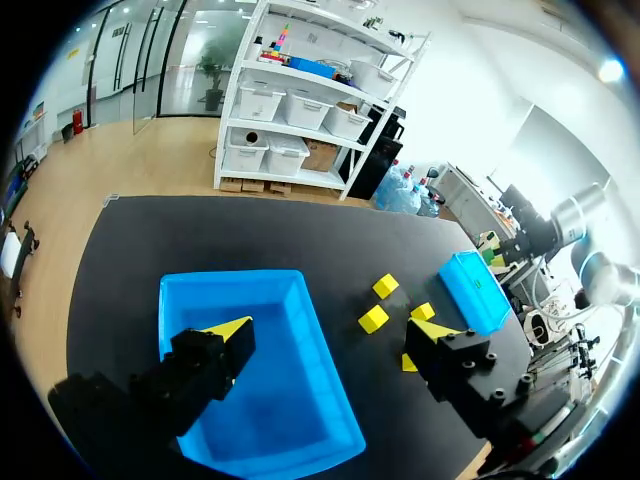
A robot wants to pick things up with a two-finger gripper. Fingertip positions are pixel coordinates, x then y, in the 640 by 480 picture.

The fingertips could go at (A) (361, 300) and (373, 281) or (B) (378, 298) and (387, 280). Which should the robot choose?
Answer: B

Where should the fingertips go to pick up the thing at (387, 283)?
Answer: [[368, 274], [398, 300]]

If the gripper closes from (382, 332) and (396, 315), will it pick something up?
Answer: No

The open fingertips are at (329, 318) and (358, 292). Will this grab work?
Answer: No

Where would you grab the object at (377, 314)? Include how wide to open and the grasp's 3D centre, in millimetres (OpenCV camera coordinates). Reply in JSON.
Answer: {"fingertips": [[364, 302], [378, 341]], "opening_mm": 70, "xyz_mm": [67, 124, 319]}

